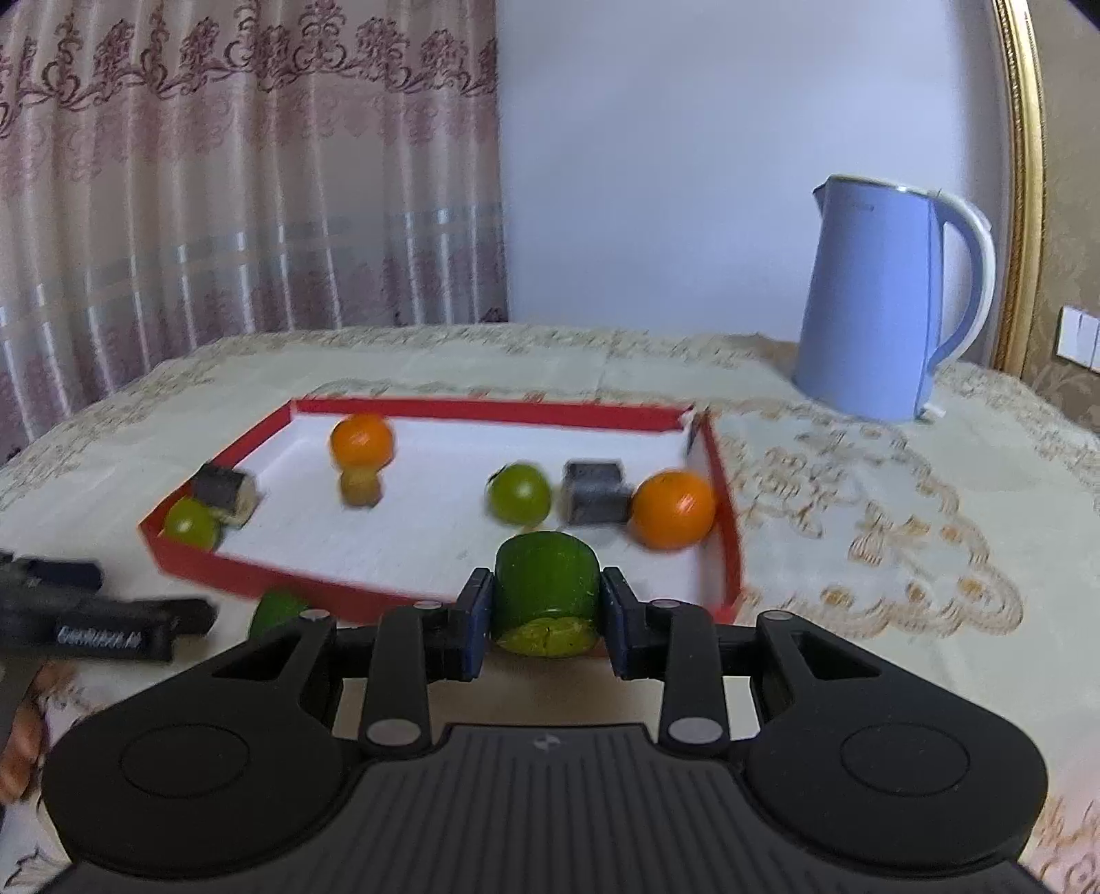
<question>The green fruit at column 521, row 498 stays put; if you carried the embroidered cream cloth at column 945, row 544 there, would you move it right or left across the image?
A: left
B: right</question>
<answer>A</answer>
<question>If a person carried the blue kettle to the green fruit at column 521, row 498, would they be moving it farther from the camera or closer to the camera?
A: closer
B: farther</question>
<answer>A</answer>
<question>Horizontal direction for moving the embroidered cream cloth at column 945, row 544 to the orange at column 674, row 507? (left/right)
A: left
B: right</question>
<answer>A</answer>
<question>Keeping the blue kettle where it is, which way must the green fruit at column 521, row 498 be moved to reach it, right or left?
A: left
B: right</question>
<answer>B</answer>
